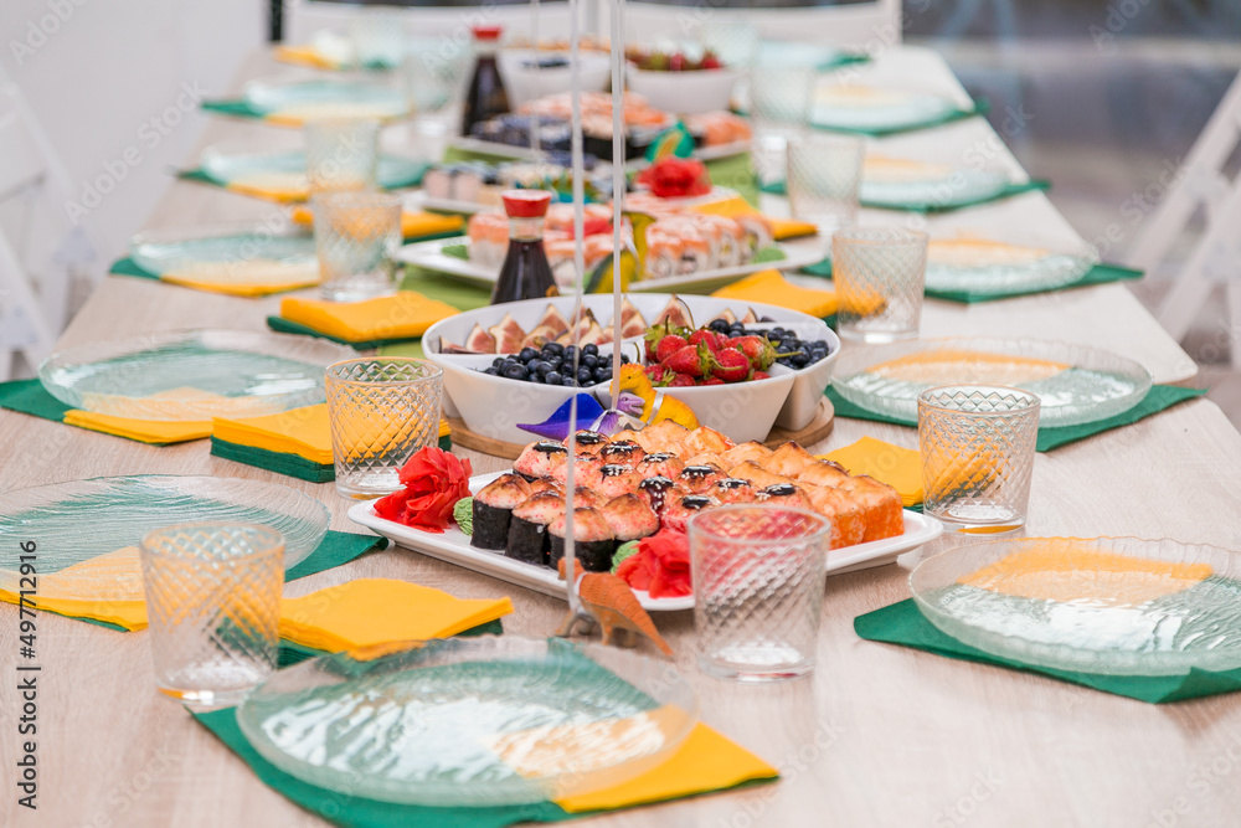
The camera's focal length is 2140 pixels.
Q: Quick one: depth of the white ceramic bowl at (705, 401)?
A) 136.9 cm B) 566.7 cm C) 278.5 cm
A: A
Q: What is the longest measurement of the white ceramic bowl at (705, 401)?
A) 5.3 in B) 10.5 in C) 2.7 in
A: B
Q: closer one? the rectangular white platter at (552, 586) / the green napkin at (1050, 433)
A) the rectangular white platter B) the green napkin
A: A
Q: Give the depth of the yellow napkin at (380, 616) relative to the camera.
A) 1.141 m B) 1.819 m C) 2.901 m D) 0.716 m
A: A
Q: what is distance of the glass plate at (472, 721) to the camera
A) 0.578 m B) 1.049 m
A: B
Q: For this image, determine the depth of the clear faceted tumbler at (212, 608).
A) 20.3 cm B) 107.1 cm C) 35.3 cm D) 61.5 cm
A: B
